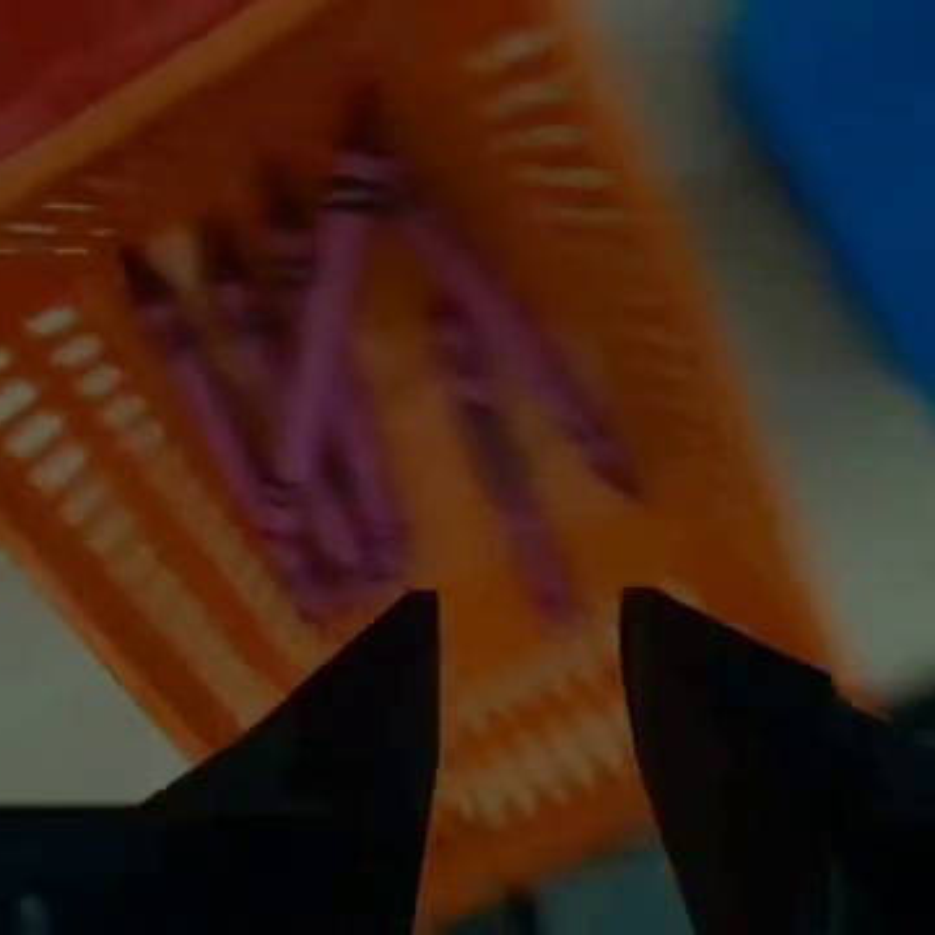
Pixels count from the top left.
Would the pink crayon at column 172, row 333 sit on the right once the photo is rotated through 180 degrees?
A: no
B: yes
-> B
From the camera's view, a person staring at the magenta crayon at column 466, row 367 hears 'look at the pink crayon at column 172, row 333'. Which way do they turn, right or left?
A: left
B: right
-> A
